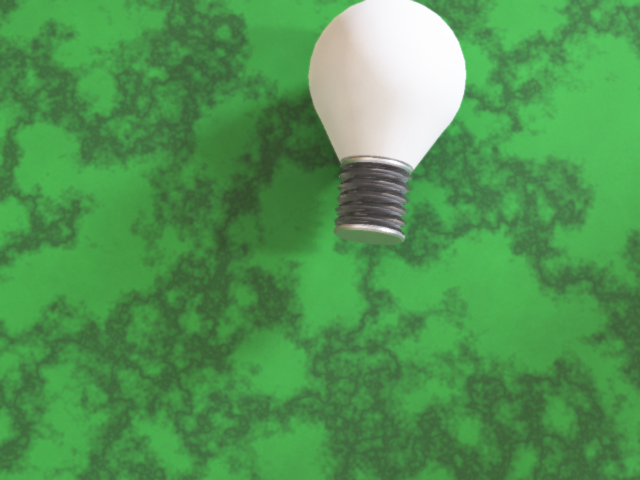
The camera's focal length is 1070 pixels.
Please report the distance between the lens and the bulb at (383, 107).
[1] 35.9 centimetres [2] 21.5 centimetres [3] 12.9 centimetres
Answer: [1] 35.9 centimetres
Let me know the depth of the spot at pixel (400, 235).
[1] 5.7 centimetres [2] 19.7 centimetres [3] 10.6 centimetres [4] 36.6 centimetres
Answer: [4] 36.6 centimetres
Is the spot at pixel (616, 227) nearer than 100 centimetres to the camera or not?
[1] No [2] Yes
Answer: [2] Yes
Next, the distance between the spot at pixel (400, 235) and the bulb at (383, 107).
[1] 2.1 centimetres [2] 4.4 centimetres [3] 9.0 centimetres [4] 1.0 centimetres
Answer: [2] 4.4 centimetres
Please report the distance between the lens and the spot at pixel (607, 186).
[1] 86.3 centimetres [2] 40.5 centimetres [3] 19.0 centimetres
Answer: [2] 40.5 centimetres
